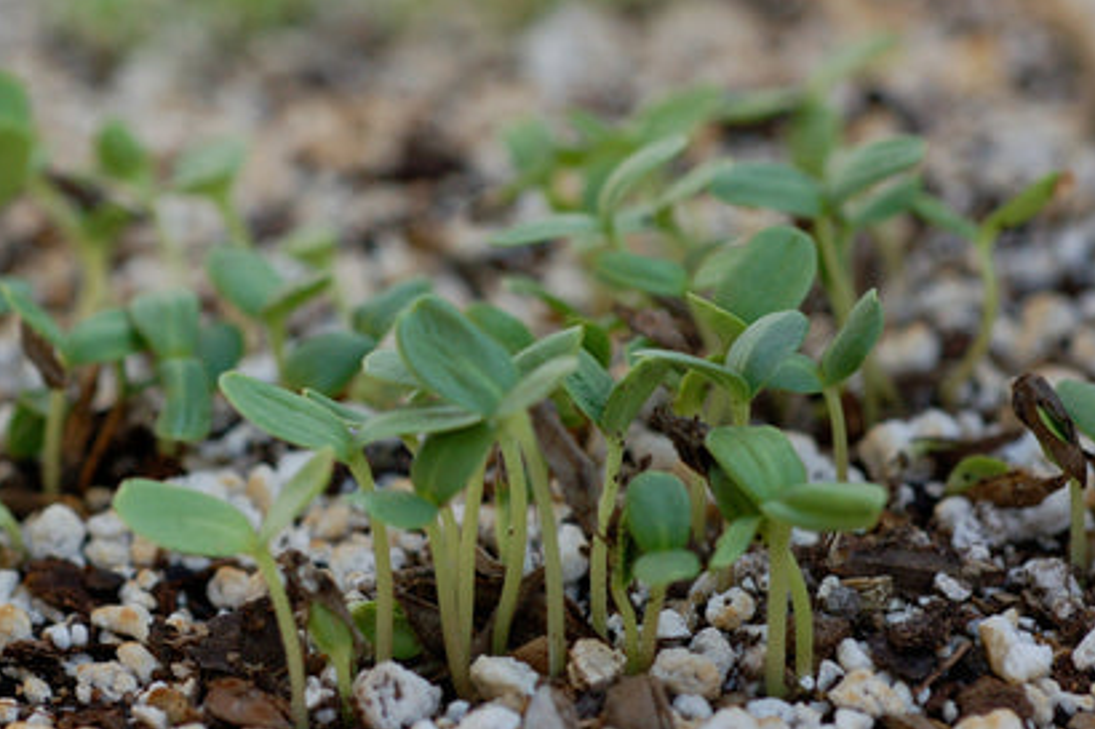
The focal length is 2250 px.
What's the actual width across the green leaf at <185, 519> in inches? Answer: 0.3 inches
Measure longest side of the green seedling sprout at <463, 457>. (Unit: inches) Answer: 1.9 inches
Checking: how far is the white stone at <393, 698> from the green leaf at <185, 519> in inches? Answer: 1.6 inches
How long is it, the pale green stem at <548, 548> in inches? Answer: 1.3 inches
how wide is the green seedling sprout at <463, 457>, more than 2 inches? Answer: no
